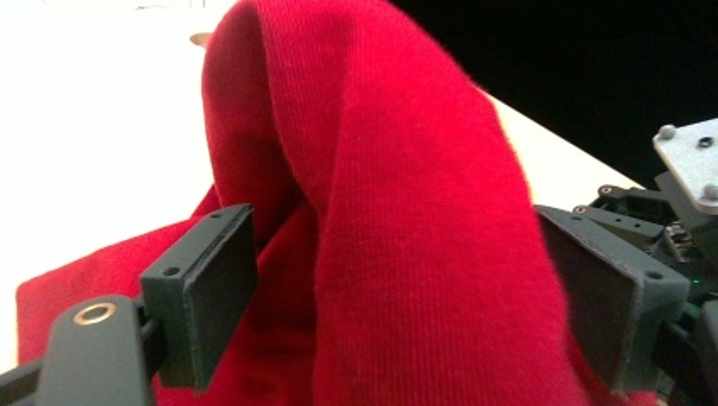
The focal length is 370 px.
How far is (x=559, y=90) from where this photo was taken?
109.0 centimetres

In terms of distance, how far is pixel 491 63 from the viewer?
3.888ft

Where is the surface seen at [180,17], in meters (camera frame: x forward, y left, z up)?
(0.418, 0.205, 0.213)

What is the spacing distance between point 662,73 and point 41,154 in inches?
48.95

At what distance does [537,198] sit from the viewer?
12.33 inches

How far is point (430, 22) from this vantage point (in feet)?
4.160

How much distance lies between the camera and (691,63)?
35.19 inches

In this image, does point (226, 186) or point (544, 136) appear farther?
point (544, 136)

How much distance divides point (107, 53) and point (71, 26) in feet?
0.201

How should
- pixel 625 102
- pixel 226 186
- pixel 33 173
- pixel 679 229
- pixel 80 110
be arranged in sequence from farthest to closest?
pixel 625 102 → pixel 80 110 → pixel 33 173 → pixel 679 229 → pixel 226 186

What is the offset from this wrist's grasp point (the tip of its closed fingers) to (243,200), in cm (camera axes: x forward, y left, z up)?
(1.4, 5.0, 0.8)

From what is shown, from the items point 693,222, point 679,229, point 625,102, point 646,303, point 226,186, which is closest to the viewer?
point 646,303

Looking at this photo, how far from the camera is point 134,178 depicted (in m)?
0.228

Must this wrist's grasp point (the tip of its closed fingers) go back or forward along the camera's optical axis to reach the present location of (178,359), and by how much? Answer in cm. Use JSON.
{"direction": "back", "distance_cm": 4.5}

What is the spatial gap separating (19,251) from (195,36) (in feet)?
0.964

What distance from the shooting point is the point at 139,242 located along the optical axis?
158 millimetres

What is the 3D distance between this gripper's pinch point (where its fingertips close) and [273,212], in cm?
4.4

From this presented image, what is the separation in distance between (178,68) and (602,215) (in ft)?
1.176

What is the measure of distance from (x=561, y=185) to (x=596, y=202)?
0.324ft

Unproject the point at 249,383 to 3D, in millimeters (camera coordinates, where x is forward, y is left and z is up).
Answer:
(138, 41, -68)

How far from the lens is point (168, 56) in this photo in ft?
1.136

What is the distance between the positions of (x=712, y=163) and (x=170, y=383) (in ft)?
0.644

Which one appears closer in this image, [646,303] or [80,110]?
[646,303]

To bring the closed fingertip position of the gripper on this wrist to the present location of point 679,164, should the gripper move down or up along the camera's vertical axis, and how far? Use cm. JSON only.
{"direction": "up", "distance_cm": 2.3}

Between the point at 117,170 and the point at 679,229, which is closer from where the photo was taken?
the point at 679,229

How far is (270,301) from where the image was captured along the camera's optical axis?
5.29 inches

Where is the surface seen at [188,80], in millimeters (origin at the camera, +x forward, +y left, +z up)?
(325, 151, 110)
